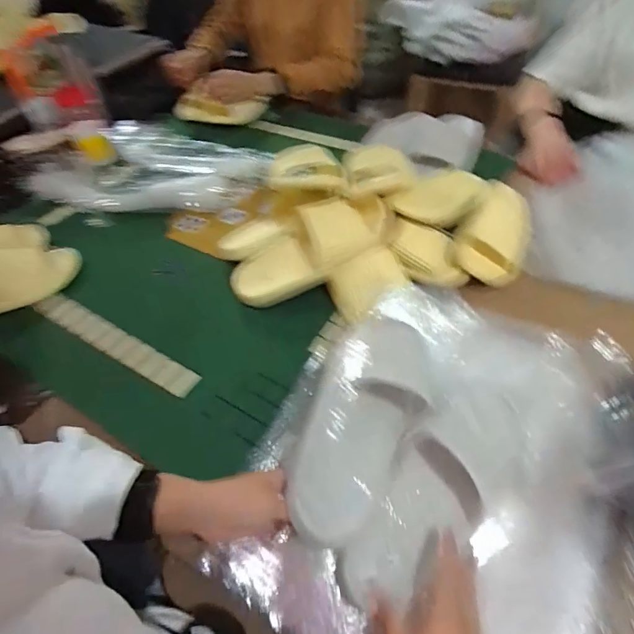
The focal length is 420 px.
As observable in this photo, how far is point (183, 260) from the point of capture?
2.391 ft

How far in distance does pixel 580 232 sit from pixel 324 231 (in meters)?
0.579

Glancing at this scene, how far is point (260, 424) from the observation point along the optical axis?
533 millimetres

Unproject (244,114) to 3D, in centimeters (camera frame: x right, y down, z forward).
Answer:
(-18.2, -50.6, 105.4)

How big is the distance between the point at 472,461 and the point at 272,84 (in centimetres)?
94.1

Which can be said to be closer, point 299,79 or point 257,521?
point 257,521

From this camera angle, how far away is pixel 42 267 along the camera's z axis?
2.212 ft

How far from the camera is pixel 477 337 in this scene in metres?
0.556

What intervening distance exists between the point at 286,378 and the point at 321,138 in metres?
0.651

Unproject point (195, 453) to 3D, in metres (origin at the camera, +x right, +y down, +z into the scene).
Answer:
(-0.152, 0.170, 0.526)

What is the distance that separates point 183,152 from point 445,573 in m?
0.887

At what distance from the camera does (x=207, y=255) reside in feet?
2.404

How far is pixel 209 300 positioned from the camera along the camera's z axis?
0.698m

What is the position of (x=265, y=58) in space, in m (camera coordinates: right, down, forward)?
(-0.151, -0.763, 1.245)

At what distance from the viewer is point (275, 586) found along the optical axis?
0.429m

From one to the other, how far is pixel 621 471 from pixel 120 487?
1.589 feet

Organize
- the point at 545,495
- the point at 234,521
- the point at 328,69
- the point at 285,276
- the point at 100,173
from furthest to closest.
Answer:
the point at 328,69 → the point at 100,173 → the point at 285,276 → the point at 545,495 → the point at 234,521

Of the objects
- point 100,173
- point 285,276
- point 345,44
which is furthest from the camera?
point 345,44

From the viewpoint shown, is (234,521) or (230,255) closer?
(234,521)

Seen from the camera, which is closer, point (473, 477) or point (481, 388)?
point (473, 477)

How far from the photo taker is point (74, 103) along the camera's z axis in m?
0.953

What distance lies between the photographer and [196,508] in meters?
0.394

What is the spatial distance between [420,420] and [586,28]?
3.141ft
